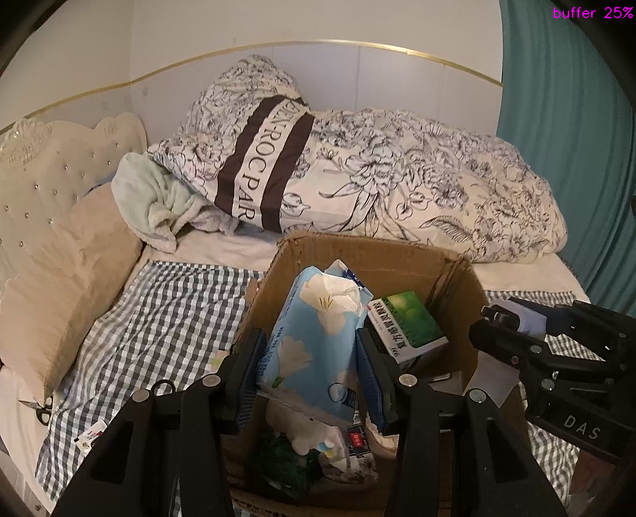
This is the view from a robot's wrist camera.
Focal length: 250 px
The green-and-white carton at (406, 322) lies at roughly twenty-six centimetres from the camera.
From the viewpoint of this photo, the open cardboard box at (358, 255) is twenty-nine centimetres away.
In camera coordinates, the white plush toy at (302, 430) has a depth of nineteen centimetres.
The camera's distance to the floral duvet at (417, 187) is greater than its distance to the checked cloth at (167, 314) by seven centimetres.
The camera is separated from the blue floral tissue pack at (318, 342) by eleven centimetres.
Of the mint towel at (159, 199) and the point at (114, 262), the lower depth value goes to the point at (114, 262).
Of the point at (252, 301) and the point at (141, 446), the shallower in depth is the point at (141, 446).
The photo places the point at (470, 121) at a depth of eighty-two centimetres.
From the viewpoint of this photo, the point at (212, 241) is fifty-four centimetres away.
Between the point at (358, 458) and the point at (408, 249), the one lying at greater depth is the point at (408, 249).
